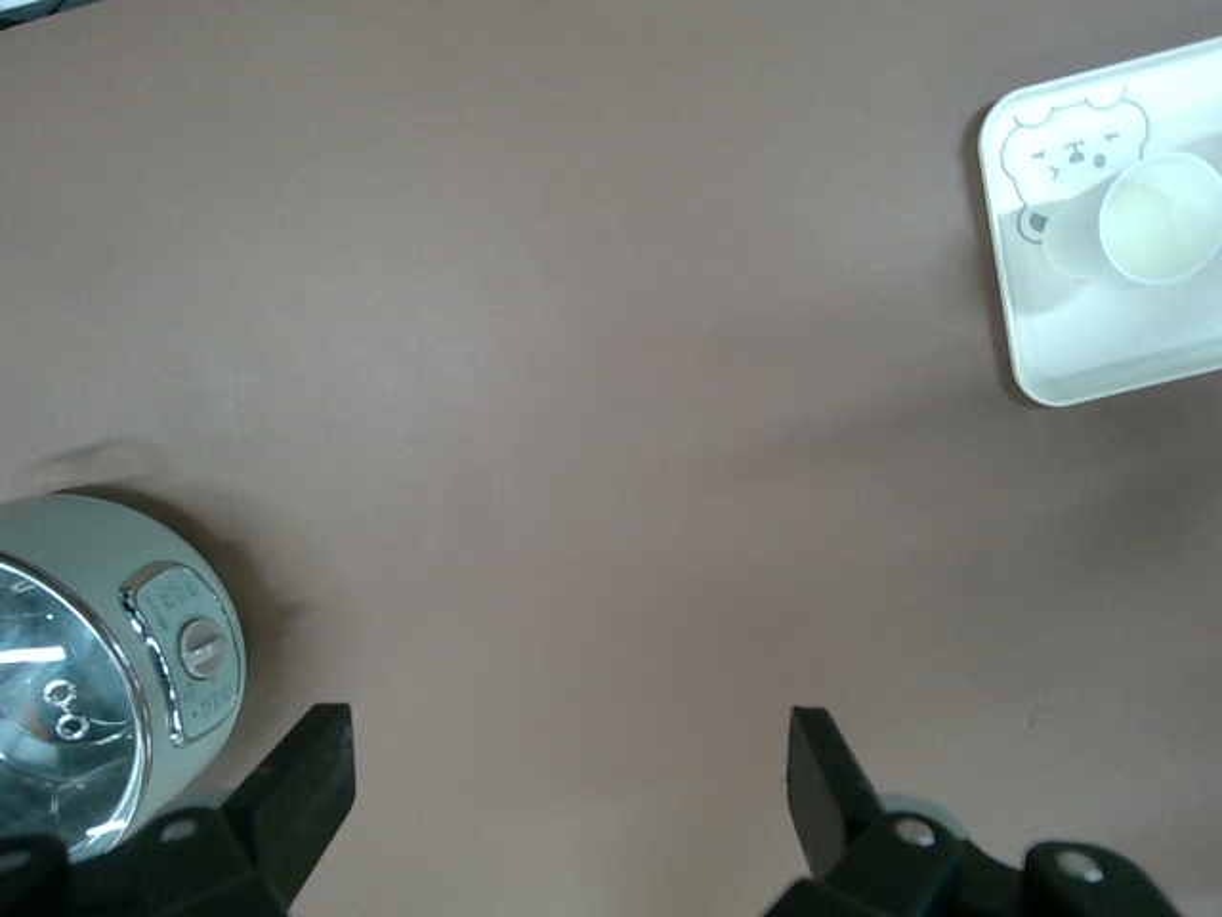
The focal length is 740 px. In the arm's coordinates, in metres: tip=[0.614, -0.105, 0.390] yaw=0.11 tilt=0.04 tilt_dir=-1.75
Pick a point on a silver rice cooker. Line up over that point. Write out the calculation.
Silver rice cooker: at (121, 635)
Going straight down, the gripper lands at: (610, 481)
Offset right in the picture: about -0.296 m
Offset up in the picture: about -0.070 m
Picture right, in the arm's axes = (cos(yaw), sin(yaw)) = (cos(0.11), sin(0.11)) = (0.994, 0.110)
Picture up, in the arm's axes = (-sin(yaw), cos(yaw)) = (-0.110, 0.994)
Move = offset right * picture right + offset up * picture up = -0.296 * (0.994, 0.110) + (-0.070) * (-0.110, 0.994) = (-0.287, -0.102) m
Target = tip + move = (0.614, -0.105) + (-0.287, -0.102) = (0.327, -0.207) m
Length of the move = sqrt((-0.287)^2 + (-0.102)^2) = 0.305 m
Lined up already (within 0.02 m)? 0.305 >= 0.02, so no
